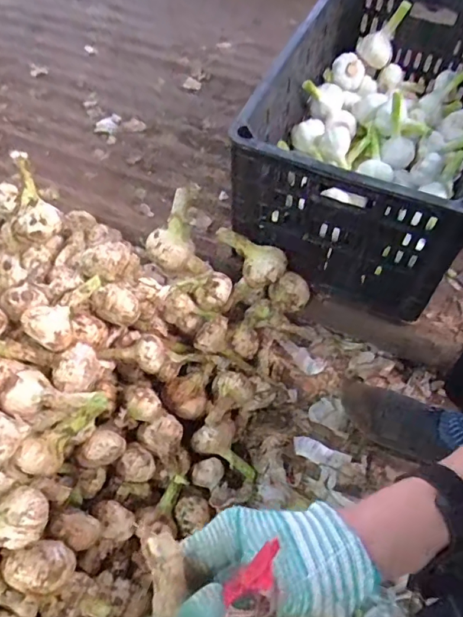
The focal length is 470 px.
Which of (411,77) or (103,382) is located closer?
(103,382)

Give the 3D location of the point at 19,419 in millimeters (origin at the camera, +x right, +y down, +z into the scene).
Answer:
(-214, 113, 472)

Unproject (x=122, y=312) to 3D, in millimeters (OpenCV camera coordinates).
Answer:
(-134, 6, 585)

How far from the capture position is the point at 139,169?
924mm

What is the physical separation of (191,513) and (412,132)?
663 mm

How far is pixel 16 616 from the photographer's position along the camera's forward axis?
0.426m

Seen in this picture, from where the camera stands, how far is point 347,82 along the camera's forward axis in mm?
849

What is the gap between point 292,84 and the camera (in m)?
0.720

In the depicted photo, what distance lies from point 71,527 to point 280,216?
464 mm

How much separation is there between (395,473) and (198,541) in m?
0.499

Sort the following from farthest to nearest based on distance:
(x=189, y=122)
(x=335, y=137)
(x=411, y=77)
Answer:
1. (x=189, y=122)
2. (x=411, y=77)
3. (x=335, y=137)

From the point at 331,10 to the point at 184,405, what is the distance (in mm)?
672

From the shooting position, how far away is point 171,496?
0.574m

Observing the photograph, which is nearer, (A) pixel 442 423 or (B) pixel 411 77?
(A) pixel 442 423

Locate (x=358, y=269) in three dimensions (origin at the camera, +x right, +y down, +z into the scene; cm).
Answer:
(18.1, -5.5, 66.8)

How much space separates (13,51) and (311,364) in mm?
994

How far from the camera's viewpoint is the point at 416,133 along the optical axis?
29.99 inches

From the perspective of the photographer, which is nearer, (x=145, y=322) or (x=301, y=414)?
(x=145, y=322)

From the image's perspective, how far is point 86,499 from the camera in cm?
55.5

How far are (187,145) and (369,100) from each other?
35.6cm

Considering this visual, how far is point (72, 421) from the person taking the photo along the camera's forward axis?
0.503 metres

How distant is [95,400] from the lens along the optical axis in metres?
0.480

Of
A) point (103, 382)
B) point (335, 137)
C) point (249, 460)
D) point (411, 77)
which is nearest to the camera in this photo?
point (103, 382)
